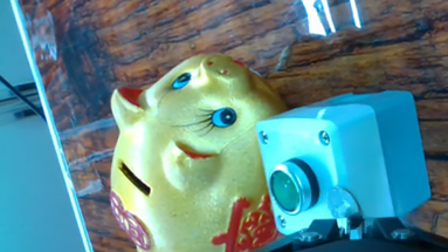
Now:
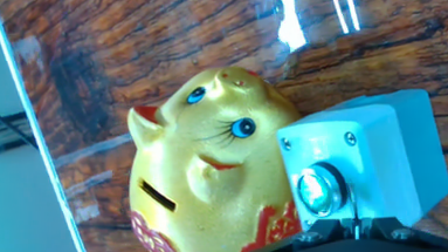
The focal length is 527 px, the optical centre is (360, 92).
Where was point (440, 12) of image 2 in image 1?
[430, 13]
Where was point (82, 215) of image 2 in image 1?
[87, 188]
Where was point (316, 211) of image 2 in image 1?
[286, 208]
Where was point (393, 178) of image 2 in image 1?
[366, 181]
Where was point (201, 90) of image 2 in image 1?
[187, 76]
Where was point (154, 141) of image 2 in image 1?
[135, 124]
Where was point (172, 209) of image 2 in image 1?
[147, 193]
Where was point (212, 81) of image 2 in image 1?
[197, 68]
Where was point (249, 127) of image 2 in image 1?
[230, 117]
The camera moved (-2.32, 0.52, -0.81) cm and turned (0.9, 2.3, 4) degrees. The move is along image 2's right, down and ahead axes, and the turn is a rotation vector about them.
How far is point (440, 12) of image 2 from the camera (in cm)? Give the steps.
Same point in image 1: (430, 13)
Lens distortion: small
Corrected for the turn = (430, 13) rotated by (-0.9, -2.3, -4) degrees = (403, 18)
Shift in x = 403 - 440 = -37 px
Pixels from centre = 403 - 360 = 43 px
Depth = (focal length * move right - pixels from centre * move ahead) / shift = (527 * (-2.32) - 43 * (-0.81)) / (-37) = (-1222.64 - (-34.83)) / (-37) = -1187.81 / (-37) = 32.1 cm
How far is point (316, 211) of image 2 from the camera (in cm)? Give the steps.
Same point in image 1: (286, 208)
Lens distortion: small
Corrected for the turn = (286, 208) rotated by (-0.9, -2.3, -4) degrees = (273, 223)
Shift in x = 273 - 316 = -43 px
Pixels from centre = 273 - 360 = -87 px
Depth = (focal length * move right - pixels from centre * move ahead) / shift = (527 * (-2.32) - (-87) * (-0.81)) / (-43) = (-1222.64 - 70.47) / (-43) = -1293.11 / (-43) = 30.1 cm
